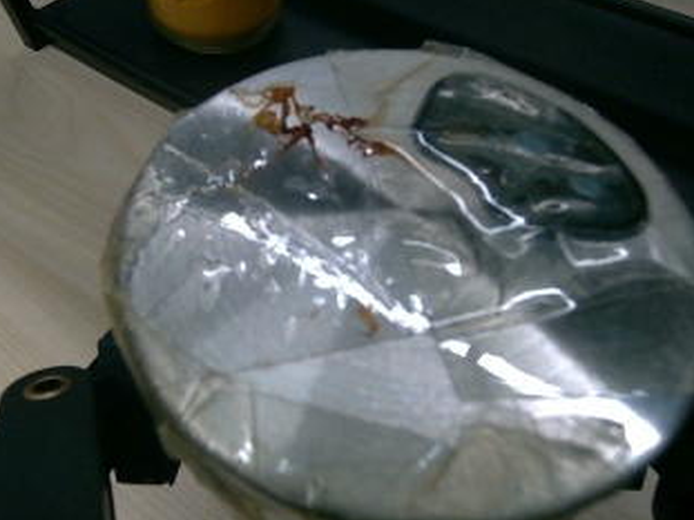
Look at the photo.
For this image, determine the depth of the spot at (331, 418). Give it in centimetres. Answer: 6.2cm
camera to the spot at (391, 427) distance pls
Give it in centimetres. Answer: 6.1cm
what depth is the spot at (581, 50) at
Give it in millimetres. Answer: 264mm
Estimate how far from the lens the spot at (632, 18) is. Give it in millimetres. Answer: 279mm
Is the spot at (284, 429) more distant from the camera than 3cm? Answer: yep
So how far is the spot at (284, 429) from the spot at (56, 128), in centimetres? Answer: 24.1cm
